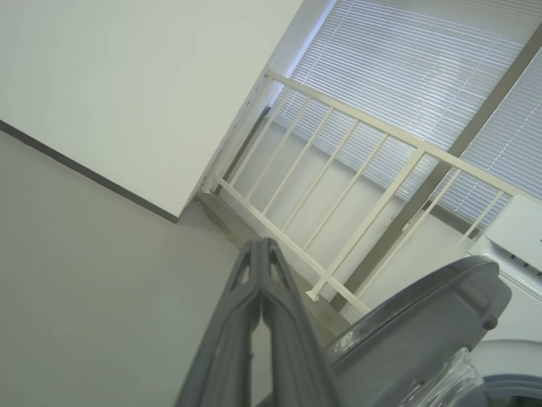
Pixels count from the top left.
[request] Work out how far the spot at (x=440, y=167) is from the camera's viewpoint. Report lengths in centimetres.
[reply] 113.4
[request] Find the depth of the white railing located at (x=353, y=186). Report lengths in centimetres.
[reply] 127.4
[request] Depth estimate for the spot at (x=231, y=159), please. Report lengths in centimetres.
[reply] 161.5
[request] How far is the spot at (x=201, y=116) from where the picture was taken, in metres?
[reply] 1.229
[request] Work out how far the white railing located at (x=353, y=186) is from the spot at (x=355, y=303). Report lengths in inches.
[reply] 20.0
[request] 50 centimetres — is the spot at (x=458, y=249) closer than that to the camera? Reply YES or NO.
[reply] NO
